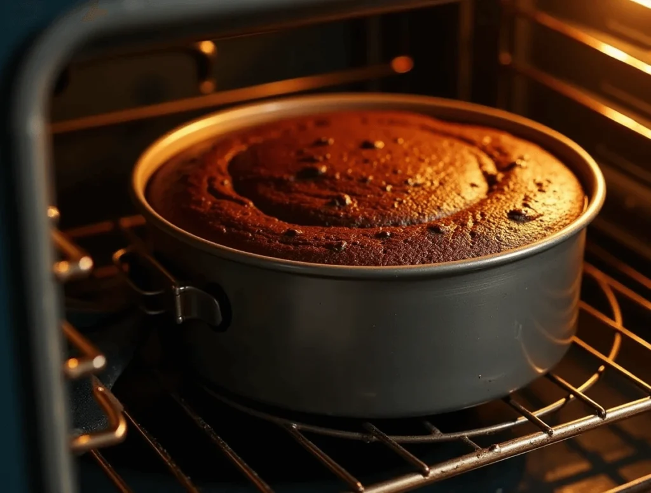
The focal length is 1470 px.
(1) Between the pan rim at [369, 102] and the round cake pan at [376, 305], which is further from where the shot was taken?
Solution: the pan rim
(2) Need the bigger of the pan rim at [369, 102] and the browned cake crust at [369, 189].
Solution: the pan rim
(3) teleop here, will the round cake pan at [376, 305] fit between the pads at 40 centimetres open? (Y/N)
Solution: Y
